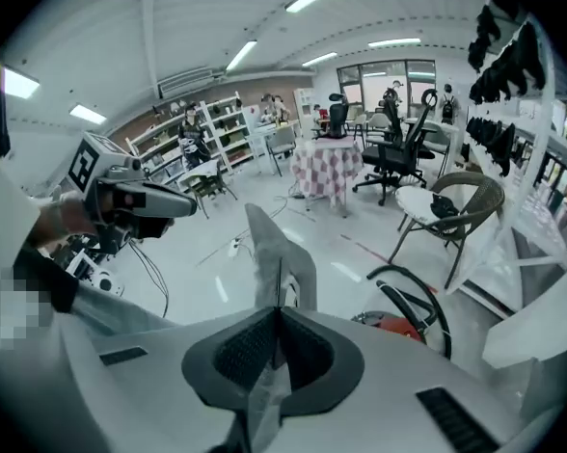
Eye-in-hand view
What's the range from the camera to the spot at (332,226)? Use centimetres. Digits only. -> 129.4
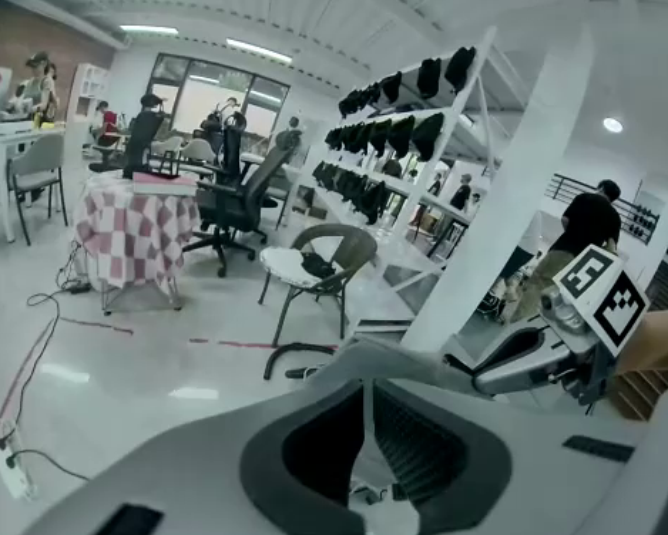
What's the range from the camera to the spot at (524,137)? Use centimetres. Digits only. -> 82.0
